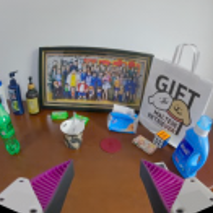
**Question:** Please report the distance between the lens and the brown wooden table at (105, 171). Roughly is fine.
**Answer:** around 19 in

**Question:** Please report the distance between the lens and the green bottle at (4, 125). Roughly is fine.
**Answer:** around 15 in

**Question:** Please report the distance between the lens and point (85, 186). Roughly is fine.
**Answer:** around 16 in

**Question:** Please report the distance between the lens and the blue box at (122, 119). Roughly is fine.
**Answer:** around 26 in

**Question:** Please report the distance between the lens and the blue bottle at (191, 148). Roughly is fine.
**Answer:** around 17 in

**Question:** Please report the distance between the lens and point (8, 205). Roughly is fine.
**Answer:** around 2 in

